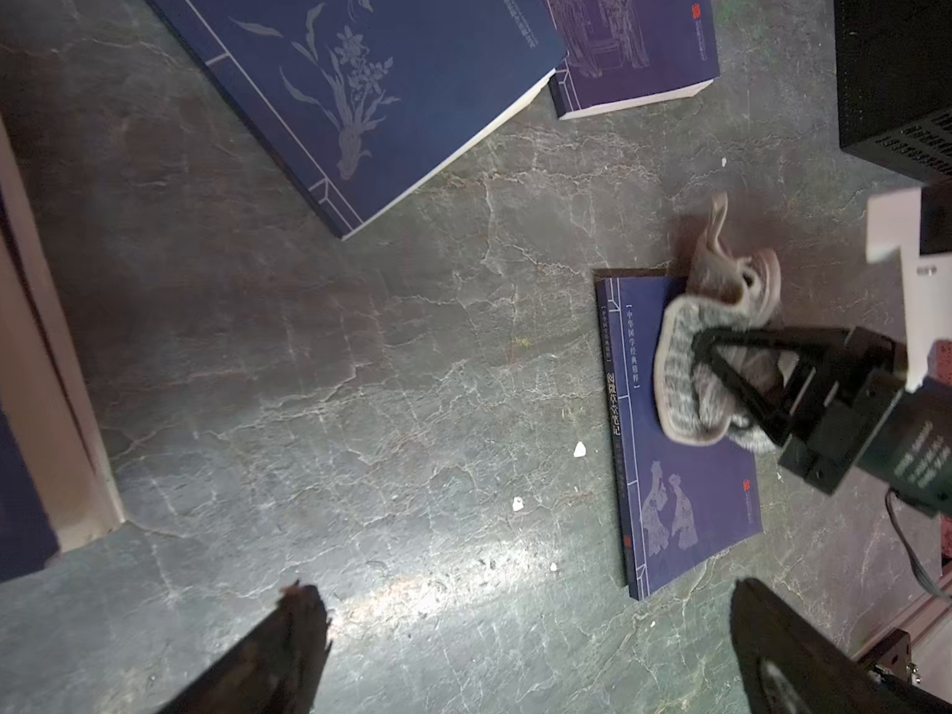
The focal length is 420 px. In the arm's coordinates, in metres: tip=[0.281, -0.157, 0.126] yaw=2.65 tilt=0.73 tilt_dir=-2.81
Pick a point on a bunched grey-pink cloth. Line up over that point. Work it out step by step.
Bunched grey-pink cloth: at (685, 378)
Going straight down, the gripper lands at: (400, 492)
Error right in the image ≈ 0.182 m
Error up in the image ≈ 0.051 m
Image right, in the arm's axes = (cos(yaw), sin(yaw)) = (cos(2.65), sin(2.65)) = (-0.882, 0.472)
Image up, in the arm's axes = (-sin(yaw), cos(yaw)) = (-0.472, -0.882)
Move = error right * image right + error up * image up = 0.182 * (-0.882, 0.472) + 0.051 * (-0.472, -0.882) = (-0.185, 0.041) m
Goal = tip + move = (0.281, -0.157) + (-0.185, 0.041) = (0.096, -0.116) m
Distance to move = sqrt((-0.185)^2 + 0.041^2) = 0.189 m
Already lined up (within 0.02 m)? 0.189 >= 0.02, so no
